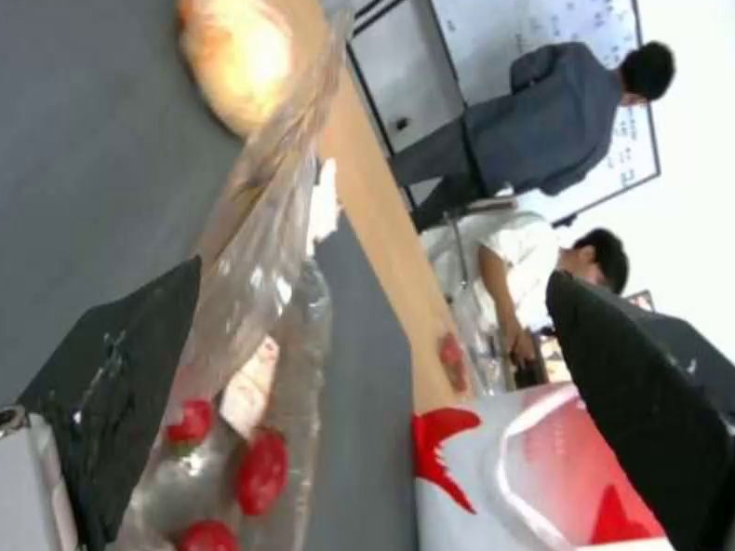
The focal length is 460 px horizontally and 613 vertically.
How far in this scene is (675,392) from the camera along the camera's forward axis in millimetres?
84

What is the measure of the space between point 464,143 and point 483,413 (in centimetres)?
189.3

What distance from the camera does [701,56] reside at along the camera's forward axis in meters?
2.592

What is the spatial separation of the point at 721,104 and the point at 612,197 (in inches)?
24.75

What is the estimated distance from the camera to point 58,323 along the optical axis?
0.566ft

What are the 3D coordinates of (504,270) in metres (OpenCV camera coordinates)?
(0.601, -0.017, 2.039)

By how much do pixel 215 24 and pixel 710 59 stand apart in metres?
3.124

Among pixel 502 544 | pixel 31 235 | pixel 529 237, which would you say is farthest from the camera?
pixel 529 237

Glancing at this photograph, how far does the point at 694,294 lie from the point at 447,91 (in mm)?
1911

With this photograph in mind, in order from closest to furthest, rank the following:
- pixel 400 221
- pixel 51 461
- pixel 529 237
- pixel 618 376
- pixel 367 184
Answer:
1. pixel 51 461
2. pixel 618 376
3. pixel 367 184
4. pixel 400 221
5. pixel 529 237

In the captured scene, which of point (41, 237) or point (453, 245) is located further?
point (453, 245)

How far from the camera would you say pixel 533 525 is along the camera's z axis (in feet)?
1.095

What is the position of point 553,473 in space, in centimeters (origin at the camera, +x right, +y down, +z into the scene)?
(14.8, 11.8, 36.9)

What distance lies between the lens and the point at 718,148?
2747mm

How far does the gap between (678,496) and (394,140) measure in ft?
11.267

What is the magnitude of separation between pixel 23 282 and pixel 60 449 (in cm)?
12.6

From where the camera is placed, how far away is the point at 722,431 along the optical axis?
0.247ft

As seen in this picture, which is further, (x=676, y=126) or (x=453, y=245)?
(x=676, y=126)

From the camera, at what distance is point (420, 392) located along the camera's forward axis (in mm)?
603

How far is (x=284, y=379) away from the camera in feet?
0.964

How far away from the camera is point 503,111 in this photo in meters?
2.137

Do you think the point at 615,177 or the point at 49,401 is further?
the point at 615,177

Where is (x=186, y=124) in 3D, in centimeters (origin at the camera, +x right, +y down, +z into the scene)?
(-11.4, -7.2, 28.1)
